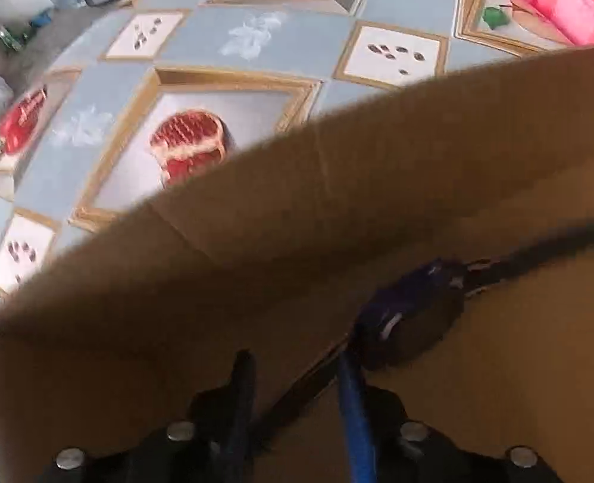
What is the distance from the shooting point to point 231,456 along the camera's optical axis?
0.069 meters

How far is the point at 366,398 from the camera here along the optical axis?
91 mm

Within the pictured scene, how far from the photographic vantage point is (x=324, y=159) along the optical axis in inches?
3.47

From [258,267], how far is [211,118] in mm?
134

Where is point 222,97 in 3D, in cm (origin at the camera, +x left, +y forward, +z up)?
(4.8, 22.5, 9.6)

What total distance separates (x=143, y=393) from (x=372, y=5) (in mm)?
298

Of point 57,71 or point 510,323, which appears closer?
point 510,323

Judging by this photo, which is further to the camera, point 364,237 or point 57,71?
point 57,71

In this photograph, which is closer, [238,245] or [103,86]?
[238,245]

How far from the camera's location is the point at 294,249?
126mm

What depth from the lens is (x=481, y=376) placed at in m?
0.150

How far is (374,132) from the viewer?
8.6 cm

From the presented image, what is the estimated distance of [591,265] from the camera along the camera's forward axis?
0.512 ft

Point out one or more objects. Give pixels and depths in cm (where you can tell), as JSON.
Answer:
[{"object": "dark wristwatch", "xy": [409, 327]}, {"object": "open cardboard box", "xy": [349, 208], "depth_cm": 11.6}]

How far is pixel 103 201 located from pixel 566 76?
25.0 centimetres

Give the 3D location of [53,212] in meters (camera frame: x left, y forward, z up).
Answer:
(0.172, 0.217, 0.025)

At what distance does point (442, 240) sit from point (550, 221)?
0.066 meters

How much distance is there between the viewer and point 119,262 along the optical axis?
0.089 metres
